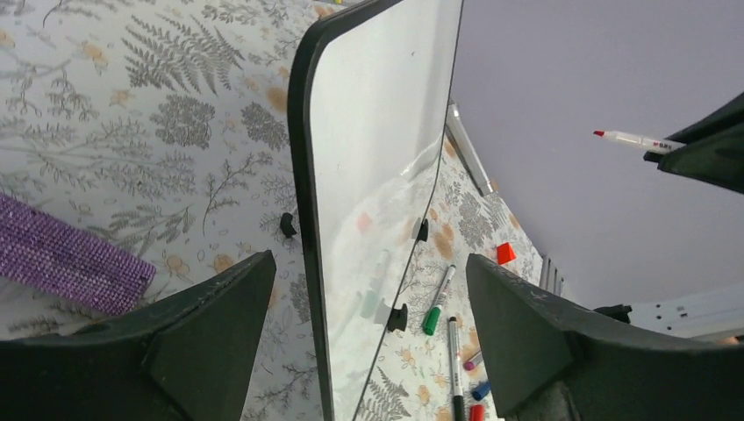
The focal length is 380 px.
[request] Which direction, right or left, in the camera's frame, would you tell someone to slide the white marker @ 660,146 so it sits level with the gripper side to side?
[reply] left
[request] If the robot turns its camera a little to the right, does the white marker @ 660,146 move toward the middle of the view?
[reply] yes
